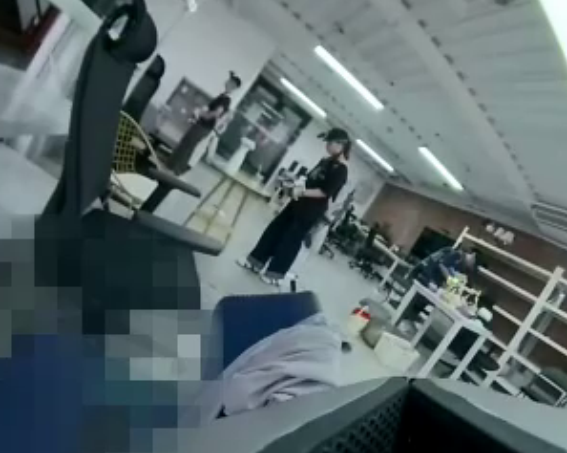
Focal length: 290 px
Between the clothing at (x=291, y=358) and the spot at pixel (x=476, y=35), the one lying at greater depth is the spot at pixel (x=476, y=35).
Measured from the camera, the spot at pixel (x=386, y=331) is 2.51 m away.
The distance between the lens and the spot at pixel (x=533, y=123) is 2.16 m.
